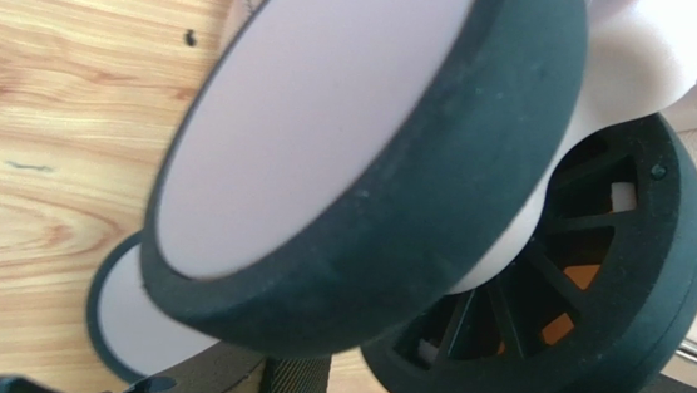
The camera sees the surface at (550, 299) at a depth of 7.9 centimetres.
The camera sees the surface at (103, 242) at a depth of 21.5 centimetres.
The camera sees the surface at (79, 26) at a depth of 23.7 centimetres.
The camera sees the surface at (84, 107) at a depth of 22.8 centimetres.
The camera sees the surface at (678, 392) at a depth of 6.7 centimetres.
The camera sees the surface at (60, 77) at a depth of 22.8 centimetres.
